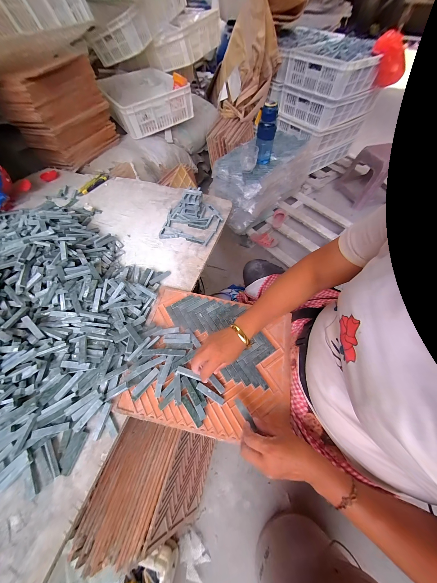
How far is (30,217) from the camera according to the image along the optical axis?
0.552 meters

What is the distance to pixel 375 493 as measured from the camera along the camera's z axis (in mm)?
268

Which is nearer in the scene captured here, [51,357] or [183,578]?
[51,357]

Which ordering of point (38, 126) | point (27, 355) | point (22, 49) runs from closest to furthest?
point (27, 355)
point (22, 49)
point (38, 126)

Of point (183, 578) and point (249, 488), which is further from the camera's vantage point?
point (249, 488)

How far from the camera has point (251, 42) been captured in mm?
1011

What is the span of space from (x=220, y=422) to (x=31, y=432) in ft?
1.130

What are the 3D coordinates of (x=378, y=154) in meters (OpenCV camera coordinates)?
(0.927, -0.795, 1.096)

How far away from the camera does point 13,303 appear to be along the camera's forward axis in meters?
0.444

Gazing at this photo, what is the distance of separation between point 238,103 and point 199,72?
1.123 metres

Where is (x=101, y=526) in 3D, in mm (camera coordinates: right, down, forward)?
(-247, 495, 398)

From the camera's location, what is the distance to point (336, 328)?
0.314m

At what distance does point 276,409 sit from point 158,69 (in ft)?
6.211

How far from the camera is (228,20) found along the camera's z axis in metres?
1.321

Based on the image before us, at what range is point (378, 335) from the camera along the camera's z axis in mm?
216

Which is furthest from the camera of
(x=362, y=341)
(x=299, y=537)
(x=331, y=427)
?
(x=299, y=537)

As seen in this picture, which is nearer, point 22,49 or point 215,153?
point 22,49

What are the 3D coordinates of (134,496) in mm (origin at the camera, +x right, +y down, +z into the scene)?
(-190, 461, 425)

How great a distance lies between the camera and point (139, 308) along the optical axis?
47.3 centimetres

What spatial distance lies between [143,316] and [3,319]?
11.46 inches

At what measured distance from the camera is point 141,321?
447 millimetres

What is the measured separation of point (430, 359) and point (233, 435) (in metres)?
0.330

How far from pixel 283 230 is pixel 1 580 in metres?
1.345
